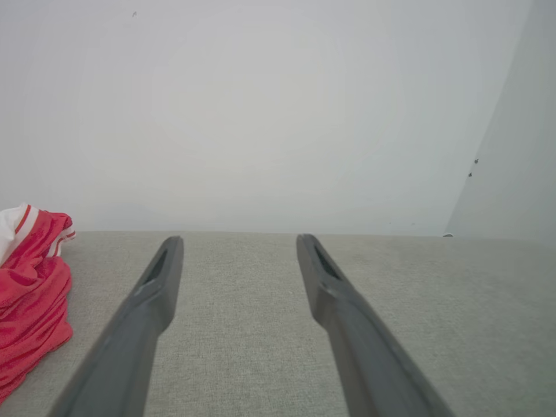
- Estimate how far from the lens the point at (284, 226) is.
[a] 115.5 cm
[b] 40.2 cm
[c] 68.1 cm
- c
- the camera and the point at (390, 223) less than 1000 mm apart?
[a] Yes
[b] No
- a
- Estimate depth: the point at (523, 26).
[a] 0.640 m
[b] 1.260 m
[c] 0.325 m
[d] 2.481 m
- a
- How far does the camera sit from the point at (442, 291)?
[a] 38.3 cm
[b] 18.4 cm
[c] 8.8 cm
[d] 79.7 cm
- a
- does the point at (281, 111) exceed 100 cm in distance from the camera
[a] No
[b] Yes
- a
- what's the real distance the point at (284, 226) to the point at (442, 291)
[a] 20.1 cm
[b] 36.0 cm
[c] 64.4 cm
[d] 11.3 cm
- b
